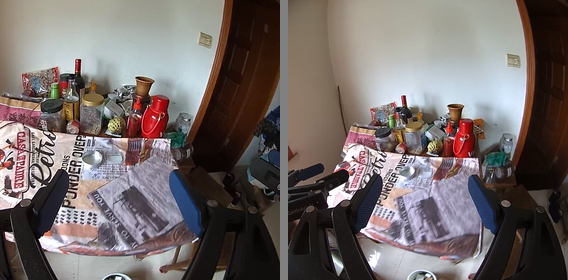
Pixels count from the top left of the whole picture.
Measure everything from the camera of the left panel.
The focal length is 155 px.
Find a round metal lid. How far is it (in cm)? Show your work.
Pixel: (92, 157)
Edges: (82, 162), (102, 156)
Span in pixels = sqrt((102 - 82)^2 + (162 - 156)^2) = 21 px
Actual span ≈ 7.3 cm
Distance from the camera = focal length * actual span / span in pixels = 155 * 7.3 / 21 = 53.9 cm
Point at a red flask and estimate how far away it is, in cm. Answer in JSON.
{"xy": [155, 117], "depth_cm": 58.9}
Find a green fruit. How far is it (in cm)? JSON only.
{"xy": [117, 125], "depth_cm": 64.8}
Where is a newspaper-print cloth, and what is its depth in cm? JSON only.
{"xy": [73, 190], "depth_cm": 42.9}
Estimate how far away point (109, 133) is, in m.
0.680
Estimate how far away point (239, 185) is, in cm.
121.2
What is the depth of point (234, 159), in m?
1.391
